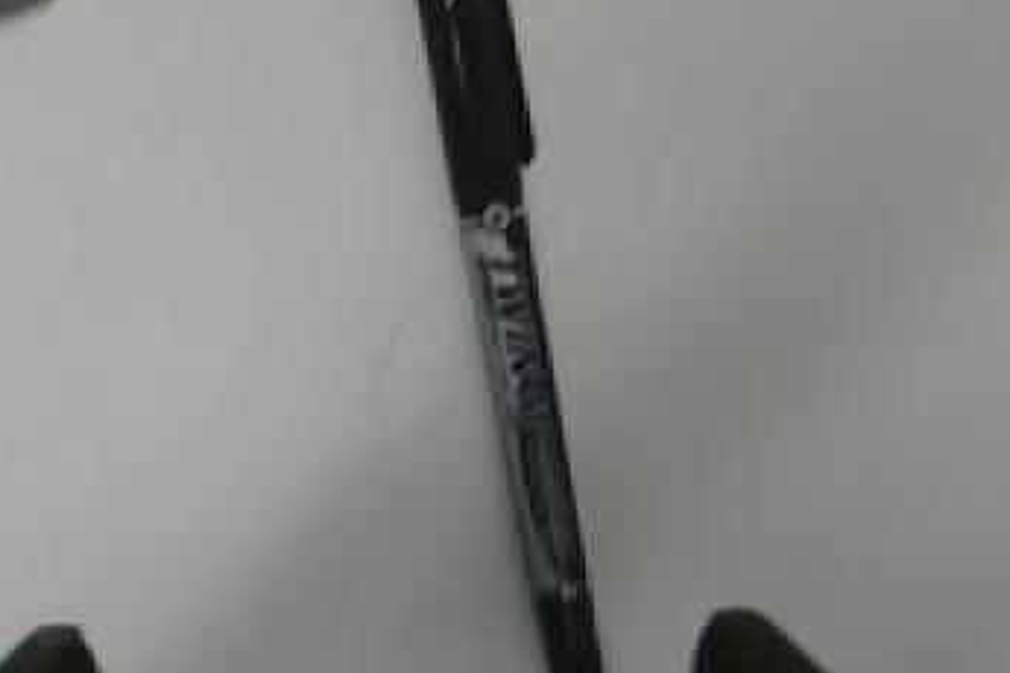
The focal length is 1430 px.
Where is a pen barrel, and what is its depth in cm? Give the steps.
Location: (502, 264)
Opposite edges: (492, 215), (562, 598)
Size in pixels = sqrt((562 - 492)^2 + (598 - 215)^2) = 389 px
True size: about 6.5 cm
Distance = focal length * true size / size in pixels = 1430 * 6.5 / 389 = 23.9 cm
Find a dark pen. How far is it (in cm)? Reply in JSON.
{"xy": [481, 98], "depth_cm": 21.8}
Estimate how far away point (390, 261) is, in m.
0.231
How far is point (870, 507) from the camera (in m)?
0.251
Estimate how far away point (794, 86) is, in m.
0.232
